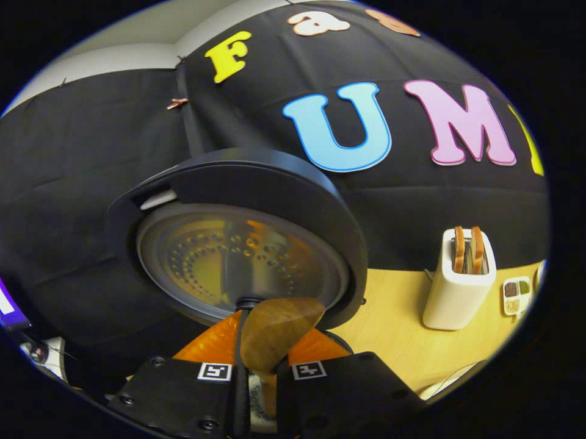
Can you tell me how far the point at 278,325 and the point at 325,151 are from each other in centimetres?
56.9

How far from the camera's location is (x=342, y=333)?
1.241 feet

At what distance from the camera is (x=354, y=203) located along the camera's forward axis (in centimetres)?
57.2

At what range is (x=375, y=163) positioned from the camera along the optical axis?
1.622ft

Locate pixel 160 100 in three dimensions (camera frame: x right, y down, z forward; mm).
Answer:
(-741, -836, 755)

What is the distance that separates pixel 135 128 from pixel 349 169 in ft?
3.396

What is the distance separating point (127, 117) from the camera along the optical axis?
0.605 m

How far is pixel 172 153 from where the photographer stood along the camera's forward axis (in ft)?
2.808

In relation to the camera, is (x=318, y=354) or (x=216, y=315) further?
(x=216, y=315)

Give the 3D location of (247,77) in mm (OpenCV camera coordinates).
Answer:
(-143, -648, 567)

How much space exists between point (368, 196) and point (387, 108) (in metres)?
0.301

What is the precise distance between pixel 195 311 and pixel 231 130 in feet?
2.524

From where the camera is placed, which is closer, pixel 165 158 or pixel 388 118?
pixel 388 118

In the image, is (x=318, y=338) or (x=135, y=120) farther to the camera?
(x=135, y=120)

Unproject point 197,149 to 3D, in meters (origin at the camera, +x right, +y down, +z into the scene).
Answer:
(-0.446, -0.395, 0.811)

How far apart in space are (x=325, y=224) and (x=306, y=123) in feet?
1.856

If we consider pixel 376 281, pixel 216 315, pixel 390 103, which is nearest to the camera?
pixel 216 315

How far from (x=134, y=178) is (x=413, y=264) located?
47.71 inches

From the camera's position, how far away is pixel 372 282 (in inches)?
20.67

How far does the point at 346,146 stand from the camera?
0.518 metres

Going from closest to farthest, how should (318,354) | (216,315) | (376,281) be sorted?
(318,354), (216,315), (376,281)

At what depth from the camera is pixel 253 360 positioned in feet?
0.223

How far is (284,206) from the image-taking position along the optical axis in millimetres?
95
